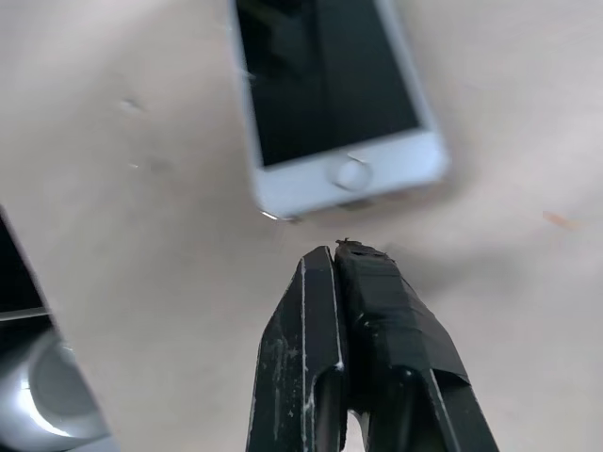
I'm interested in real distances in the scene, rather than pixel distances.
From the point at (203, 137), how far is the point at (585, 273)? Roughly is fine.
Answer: Close to 128 millimetres.
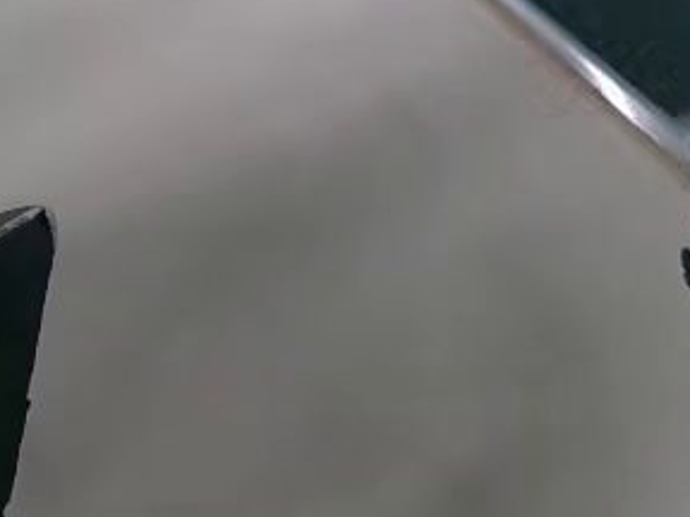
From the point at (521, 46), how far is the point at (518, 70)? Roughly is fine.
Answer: Close to 10 millimetres.
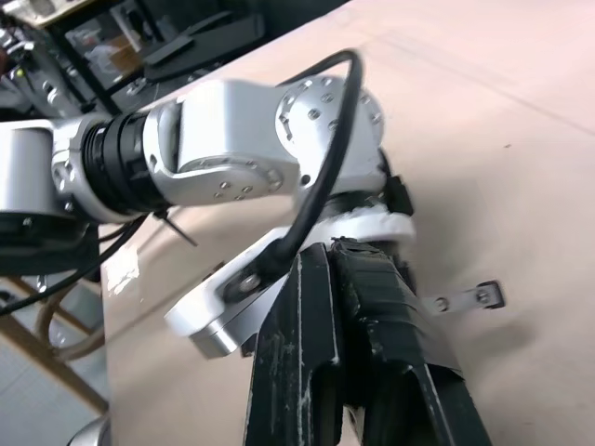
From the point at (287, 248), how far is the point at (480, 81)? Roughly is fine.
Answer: Close to 296 millimetres.
